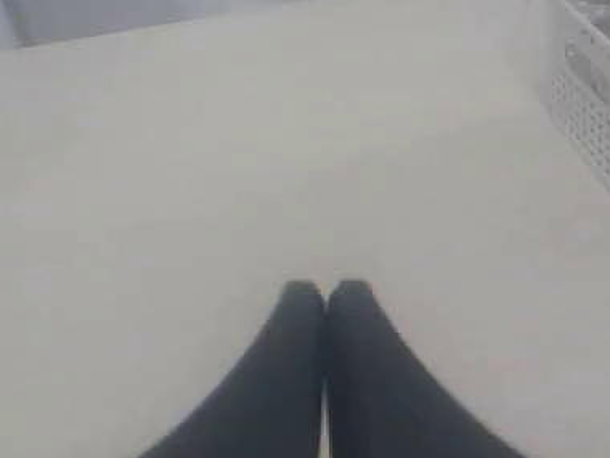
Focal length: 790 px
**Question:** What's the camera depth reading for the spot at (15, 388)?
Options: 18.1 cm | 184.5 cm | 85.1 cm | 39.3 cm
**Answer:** 39.3 cm

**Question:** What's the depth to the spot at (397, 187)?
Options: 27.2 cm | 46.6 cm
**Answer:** 46.6 cm

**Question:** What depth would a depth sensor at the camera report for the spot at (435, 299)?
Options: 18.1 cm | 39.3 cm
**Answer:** 39.3 cm

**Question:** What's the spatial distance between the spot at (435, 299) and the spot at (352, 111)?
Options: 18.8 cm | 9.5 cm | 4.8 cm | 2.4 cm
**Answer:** 18.8 cm

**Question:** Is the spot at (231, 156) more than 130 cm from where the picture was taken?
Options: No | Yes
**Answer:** No

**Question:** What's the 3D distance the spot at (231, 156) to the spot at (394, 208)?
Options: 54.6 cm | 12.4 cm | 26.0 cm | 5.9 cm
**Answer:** 12.4 cm

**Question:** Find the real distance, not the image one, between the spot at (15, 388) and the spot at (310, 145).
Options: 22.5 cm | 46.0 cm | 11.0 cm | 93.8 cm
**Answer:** 22.5 cm

